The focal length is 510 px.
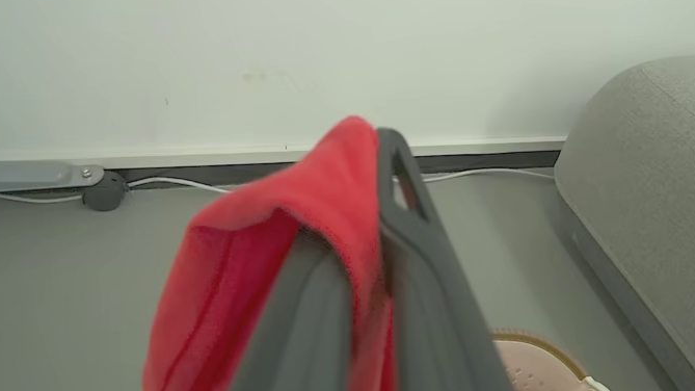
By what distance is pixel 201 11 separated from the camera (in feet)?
1.955

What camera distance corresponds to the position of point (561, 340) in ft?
2.163

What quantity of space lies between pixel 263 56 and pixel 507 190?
18.20 inches

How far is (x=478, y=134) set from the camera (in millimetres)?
837

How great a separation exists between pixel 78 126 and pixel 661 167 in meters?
0.719

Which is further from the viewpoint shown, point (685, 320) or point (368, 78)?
point (368, 78)

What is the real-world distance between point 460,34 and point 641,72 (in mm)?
234

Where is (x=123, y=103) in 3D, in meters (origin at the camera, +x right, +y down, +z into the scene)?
(-0.298, -0.121, 0.664)

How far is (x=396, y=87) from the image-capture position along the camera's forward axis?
0.738 meters

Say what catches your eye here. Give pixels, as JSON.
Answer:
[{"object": "red jersey", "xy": [250, 280]}]

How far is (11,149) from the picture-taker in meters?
0.674

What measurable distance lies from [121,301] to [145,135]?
0.731ft

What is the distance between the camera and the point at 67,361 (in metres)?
0.574

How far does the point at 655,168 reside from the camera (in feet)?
1.836

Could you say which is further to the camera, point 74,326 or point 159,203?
point 159,203

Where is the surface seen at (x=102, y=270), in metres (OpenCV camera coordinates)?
(-0.308, 0.094, 0.656)

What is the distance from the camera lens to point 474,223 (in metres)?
0.793
